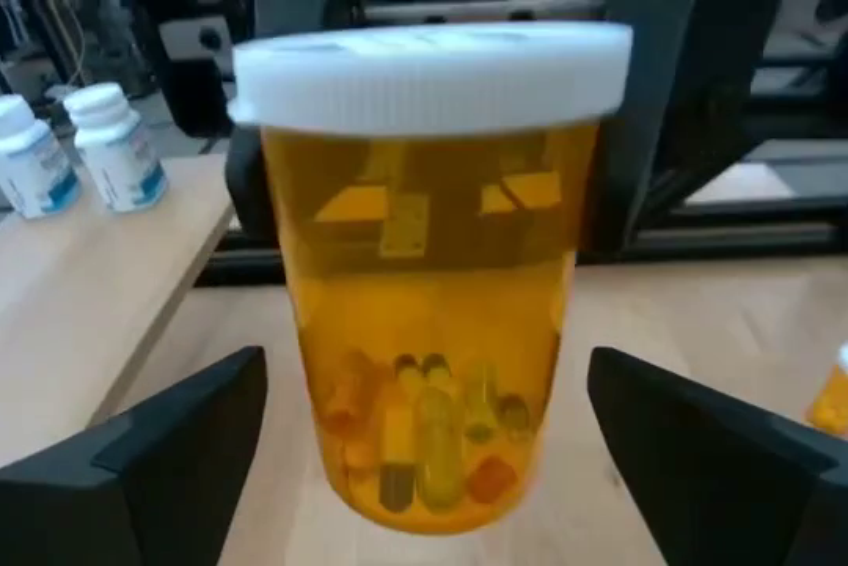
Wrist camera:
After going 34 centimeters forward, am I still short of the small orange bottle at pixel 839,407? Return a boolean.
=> False
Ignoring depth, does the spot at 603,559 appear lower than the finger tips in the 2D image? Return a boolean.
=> True.
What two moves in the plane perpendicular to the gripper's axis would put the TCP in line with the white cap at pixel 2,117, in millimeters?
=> Left 275 millimeters; up 48 millimeters.
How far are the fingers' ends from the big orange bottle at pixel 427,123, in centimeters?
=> 7 centimeters.
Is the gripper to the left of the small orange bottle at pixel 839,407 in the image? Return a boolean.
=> True
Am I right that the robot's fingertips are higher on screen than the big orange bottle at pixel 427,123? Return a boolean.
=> False.
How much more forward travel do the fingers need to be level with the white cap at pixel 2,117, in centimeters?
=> 28 centimeters.
